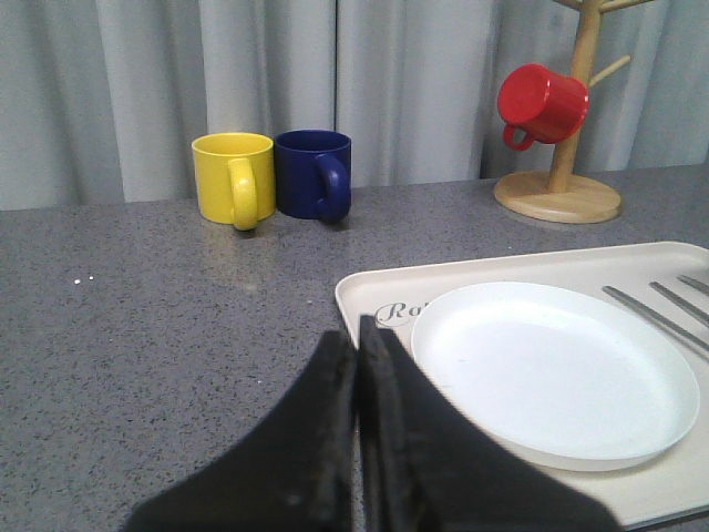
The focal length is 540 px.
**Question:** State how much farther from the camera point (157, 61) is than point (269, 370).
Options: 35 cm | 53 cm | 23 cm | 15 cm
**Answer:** 23 cm

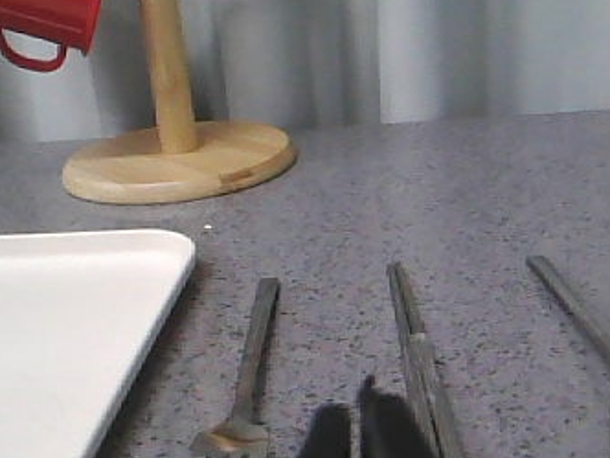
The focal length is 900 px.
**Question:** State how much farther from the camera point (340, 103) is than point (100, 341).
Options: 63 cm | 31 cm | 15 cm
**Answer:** 31 cm

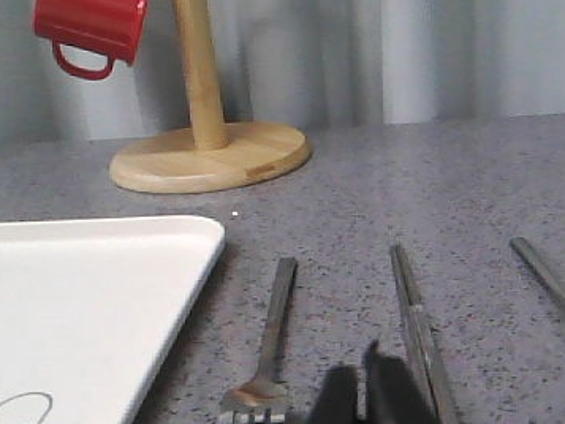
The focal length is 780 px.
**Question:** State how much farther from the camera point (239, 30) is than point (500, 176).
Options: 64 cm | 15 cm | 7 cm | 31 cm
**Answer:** 15 cm

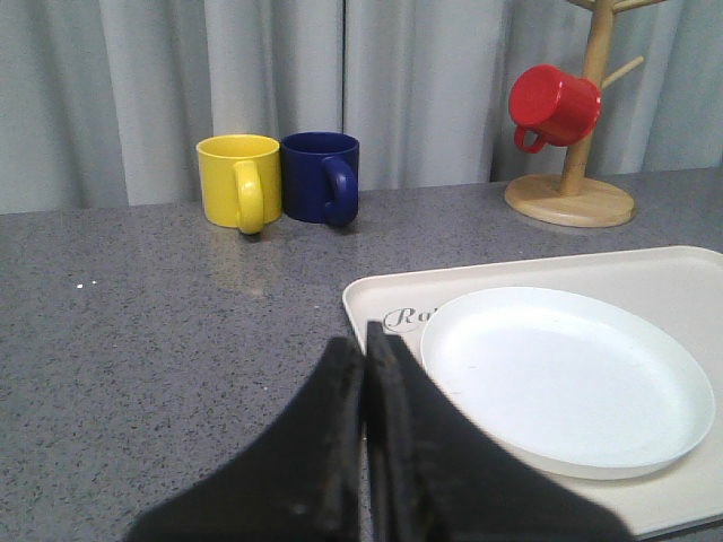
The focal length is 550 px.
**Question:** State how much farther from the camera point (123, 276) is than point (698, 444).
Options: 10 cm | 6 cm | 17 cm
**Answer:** 17 cm

